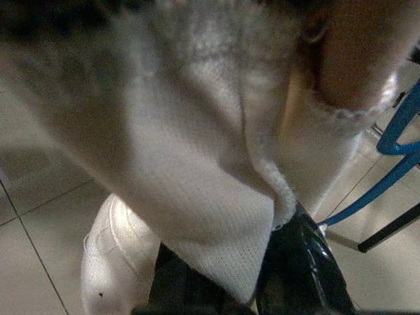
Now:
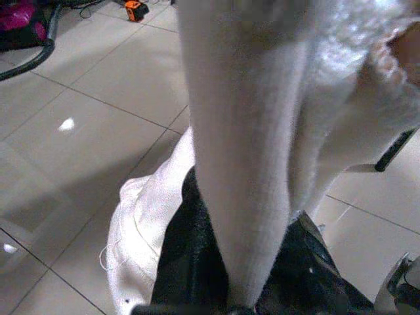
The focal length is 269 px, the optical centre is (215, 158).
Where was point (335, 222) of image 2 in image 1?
hidden
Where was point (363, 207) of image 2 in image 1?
hidden
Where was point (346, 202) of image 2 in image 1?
hidden
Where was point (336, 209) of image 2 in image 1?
hidden
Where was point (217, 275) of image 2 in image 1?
on the gripper
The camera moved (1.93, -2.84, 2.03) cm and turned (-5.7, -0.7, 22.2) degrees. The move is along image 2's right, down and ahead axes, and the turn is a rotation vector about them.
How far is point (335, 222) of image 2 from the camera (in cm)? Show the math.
In image 1: hidden, so can't triangulate
Estimated depth ≈ 80.8 cm
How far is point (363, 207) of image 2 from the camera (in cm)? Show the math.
In image 1: hidden, so can't triangulate
Estimated depth ≈ 82.3 cm
